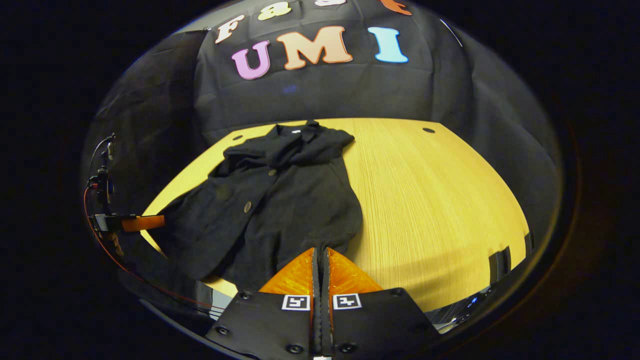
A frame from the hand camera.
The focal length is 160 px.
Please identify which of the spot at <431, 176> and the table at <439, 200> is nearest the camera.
The table at <439, 200> is closest.
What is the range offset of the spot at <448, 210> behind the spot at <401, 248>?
3.1 centimeters farther.
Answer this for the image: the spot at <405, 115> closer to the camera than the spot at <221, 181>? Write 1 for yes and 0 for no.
0
